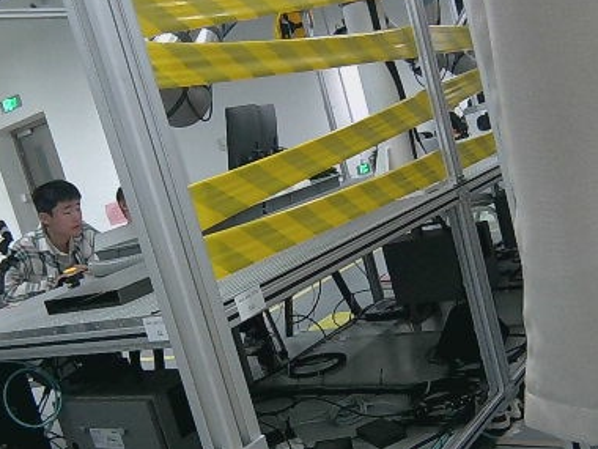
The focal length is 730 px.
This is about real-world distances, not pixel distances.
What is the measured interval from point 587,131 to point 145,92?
23.66 inches

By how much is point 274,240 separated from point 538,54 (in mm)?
813

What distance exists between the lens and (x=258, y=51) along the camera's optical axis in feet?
5.358

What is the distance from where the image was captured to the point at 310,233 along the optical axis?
5.507ft

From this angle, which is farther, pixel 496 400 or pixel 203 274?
pixel 496 400

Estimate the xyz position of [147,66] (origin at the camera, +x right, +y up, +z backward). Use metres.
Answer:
(-0.096, 0.099, -0.470)

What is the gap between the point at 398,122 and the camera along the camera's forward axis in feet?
6.839

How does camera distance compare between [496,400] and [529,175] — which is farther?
[496,400]

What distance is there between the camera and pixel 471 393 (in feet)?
7.710

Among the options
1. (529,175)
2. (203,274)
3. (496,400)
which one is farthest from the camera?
(496,400)

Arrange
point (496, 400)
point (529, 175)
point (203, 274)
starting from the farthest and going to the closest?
point (496, 400), point (529, 175), point (203, 274)

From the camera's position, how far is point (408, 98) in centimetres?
215.9

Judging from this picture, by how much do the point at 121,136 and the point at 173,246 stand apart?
7.6cm

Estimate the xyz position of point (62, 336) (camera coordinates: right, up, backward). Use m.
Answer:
(-0.528, -0.250, -1.627)

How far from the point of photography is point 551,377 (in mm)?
938

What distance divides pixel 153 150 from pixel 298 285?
3.671ft

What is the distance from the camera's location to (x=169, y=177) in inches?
18.87

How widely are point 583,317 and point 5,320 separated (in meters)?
1.579

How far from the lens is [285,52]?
1.712m

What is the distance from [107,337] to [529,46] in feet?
3.416

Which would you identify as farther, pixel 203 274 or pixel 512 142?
pixel 512 142

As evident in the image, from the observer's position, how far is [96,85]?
46.5 centimetres

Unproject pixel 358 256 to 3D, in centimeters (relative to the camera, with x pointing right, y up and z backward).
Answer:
(14.2, -7.6, -175.7)
